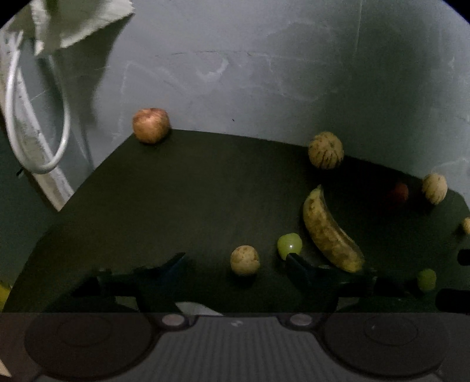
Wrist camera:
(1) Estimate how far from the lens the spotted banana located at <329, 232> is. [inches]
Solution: 7.6 inches.
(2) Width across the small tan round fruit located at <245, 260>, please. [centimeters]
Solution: 2.5 centimeters.
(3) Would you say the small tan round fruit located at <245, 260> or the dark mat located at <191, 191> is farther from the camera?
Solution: The dark mat.
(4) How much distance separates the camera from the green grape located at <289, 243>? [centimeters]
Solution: 19.3 centimeters.
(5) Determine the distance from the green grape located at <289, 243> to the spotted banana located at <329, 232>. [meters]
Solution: 0.040 meters.
